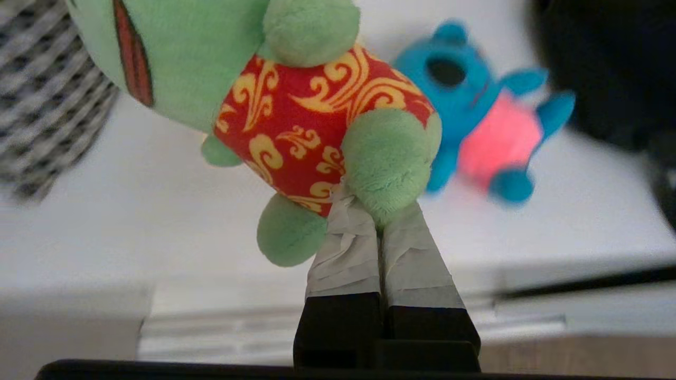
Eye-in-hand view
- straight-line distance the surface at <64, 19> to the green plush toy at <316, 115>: 21.9cm
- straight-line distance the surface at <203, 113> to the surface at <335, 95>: 5.3cm
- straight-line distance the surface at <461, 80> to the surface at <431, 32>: 15.7cm
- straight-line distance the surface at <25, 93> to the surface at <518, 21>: 52.1cm
